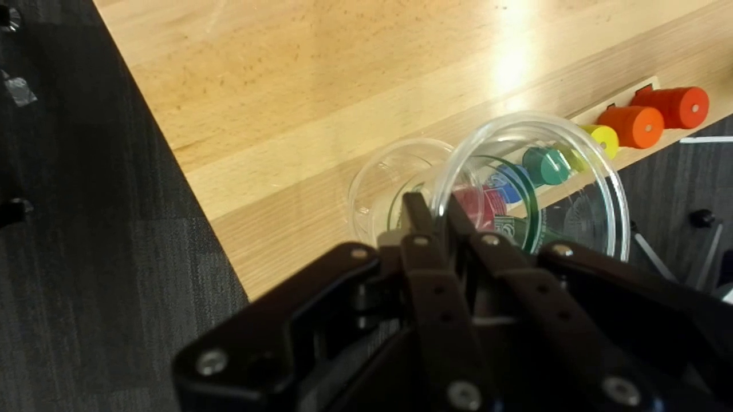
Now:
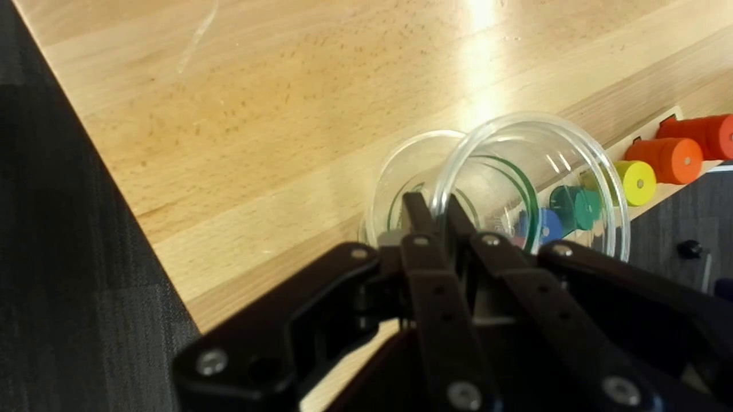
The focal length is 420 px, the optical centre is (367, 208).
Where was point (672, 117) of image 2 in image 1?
[649, 86]
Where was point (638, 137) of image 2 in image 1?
[612, 104]
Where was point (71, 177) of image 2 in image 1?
[107, 115]
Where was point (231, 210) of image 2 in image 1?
[248, 150]
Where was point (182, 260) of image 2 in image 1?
[208, 188]
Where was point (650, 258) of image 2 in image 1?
[661, 224]
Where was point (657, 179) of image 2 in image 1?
[620, 143]
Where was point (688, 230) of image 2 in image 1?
[704, 199]
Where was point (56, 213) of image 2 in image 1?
[94, 147]
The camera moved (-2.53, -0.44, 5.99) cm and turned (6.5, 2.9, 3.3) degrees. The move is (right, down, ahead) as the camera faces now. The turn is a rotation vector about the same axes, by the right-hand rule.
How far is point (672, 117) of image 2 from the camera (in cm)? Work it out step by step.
Same point in image 1: (649, 86)
Lens distortion: small
Corrected for the turn = (649, 86) rotated by (-6.5, -2.9, -3.3) degrees = (606, 125)
Parallax in x = 606 - 672 = -66 px
Pixels from centre = 606 - 367 = 239 px
Depth = (focal length * move right - pixels from centre * move ahead) / parallax = (420 * (-2.53) - 239 * 5.99) / (-66) = (-1062.6 - 1431.61) / (-66) = -2494.21 / (-66) = 37.8 cm
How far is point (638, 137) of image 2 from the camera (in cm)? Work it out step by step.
Same point in image 1: (612, 104)
Lens distortion: small
Corrected for the turn = (612, 104) rotated by (-6.5, -2.9, -3.3) degrees = (575, 143)
Parallax in x = 575 - 638 = -63 px
Pixels from centre = 575 - 367 = 208 px
Depth = (focal length * move right - pixels from centre * move ahead) / parallax = (420 * (-2.53) - 208 * 5.99) / (-63) = (-1062.6 - 1245.92) / (-63) = -2308.52 / (-63) = 36.6 cm
